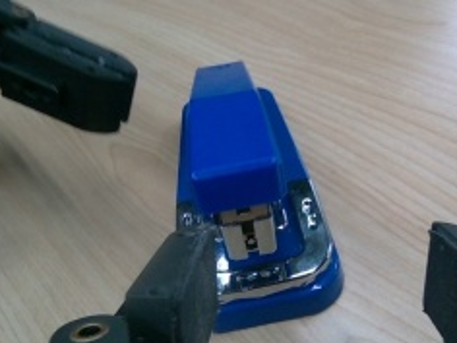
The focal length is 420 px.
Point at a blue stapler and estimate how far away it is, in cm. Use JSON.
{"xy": [246, 194], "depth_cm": 10.9}
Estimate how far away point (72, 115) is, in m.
0.151
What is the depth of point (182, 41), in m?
0.295
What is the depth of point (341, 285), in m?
0.149
